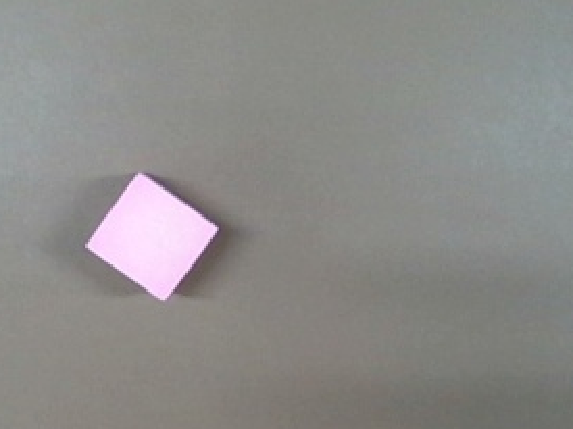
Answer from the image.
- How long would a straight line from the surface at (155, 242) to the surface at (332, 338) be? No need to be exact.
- The Euclidean distance from the surface at (155, 242) to the surface at (332, 338) measures 16 cm.
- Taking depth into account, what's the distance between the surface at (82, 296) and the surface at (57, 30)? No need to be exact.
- The surface at (82, 296) and the surface at (57, 30) sit about 19 cm from each other.
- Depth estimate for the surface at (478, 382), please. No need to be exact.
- From the viewpoint of this photo, the surface at (478, 382) is 61 cm away.
